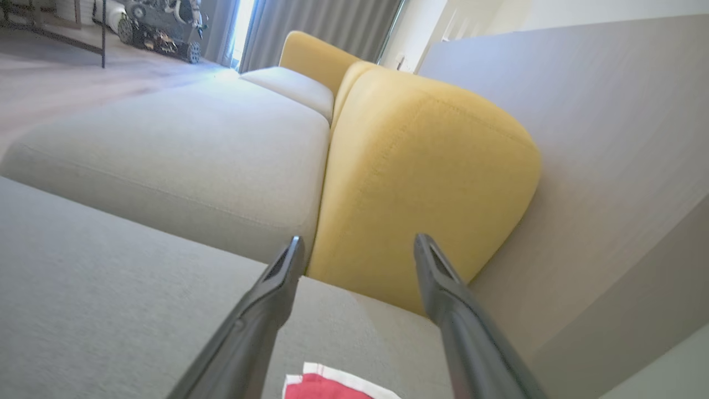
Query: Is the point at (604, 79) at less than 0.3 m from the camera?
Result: Nope.
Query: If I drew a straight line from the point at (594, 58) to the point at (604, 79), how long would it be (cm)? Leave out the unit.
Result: 6.6
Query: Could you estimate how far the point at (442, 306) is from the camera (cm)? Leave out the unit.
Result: 8.1
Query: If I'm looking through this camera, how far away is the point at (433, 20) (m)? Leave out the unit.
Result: 1.511
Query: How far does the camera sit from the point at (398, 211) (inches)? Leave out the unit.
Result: 17.7
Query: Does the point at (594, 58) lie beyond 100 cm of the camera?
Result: Nope.
